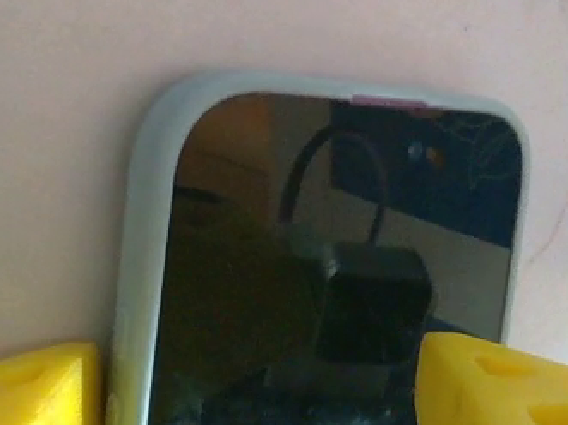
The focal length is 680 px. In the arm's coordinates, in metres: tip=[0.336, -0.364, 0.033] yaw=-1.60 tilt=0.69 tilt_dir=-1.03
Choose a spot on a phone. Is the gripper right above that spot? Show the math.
Phone: at (318, 221)
Spot straight below the gripper: (253, 364)
Error right in the picture: about 0.010 m
Error up in the picture: about 0.019 m
Picture right, in the arm's axes = (cos(yaw), sin(yaw)) = (cos(-1.60), sin(-1.60)) = (-0.029, -1.000)
Picture up, in the arm's axes = (-sin(yaw), cos(yaw)) = (1.000, -0.029)
Move = error right * picture right + error up * picture up = 0.010 * (-0.029, -1.000) + 0.019 * (1.000, -0.029) = (0.019, -0.011) m
Target = tip + move = (0.336, -0.364) + (0.019, -0.011) = (0.355, -0.375) m
Length of the move = sqrt(0.019^2 + (-0.011)^2) = 0.022 m
Lined up (within 0.02 m)? 0.022 >= 0.02, so no
